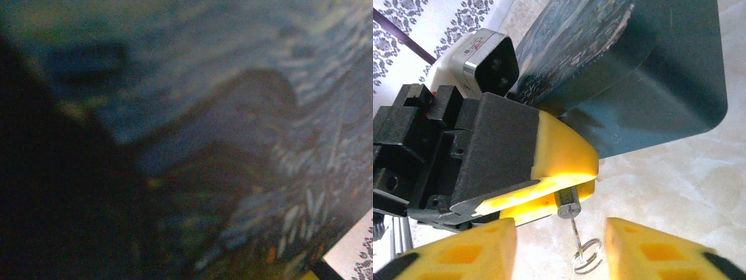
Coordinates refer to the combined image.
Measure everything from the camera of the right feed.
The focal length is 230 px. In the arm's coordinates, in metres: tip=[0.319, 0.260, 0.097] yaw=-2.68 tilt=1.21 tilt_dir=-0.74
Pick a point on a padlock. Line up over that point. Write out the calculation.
Padlock: at (567, 202)
Going straight down, the gripper lands at: (653, 253)
Error right in the picture ~ -0.009 m
Error up in the picture ~ 0.017 m
Picture right, in the arm's axes = (cos(yaw), sin(yaw)) = (cos(-2.68), sin(-2.68)) = (-0.895, -0.445)
Picture up, in the arm's axes = (-sin(yaw), cos(yaw)) = (0.445, -0.895)
Move = error right * picture right + error up * picture up = -0.009 * (-0.895, -0.445) + 0.017 * (0.445, -0.895) = (0.016, -0.011) m
New position = tip + move = (0.319, 0.260) + (0.016, -0.011) = (0.335, 0.249) m
Length of the move = sqrt(0.016**2 + (-0.011)**2) = 0.019 m
Lined up already (within 0.02 m)? 0.019 < 0.02, so yes
